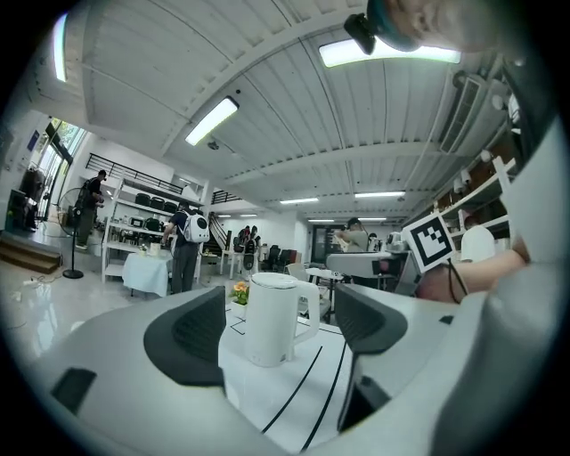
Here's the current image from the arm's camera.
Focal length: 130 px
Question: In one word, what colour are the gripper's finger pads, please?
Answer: Black

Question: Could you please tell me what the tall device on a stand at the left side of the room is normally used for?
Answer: Moving air to cool people

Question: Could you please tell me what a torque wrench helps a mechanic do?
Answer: Tighten bolts to a set torque

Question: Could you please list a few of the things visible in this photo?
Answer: Kettle, flowers, fan, shelves, people, ceiling lights

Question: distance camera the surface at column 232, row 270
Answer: Around 3.46 meters.

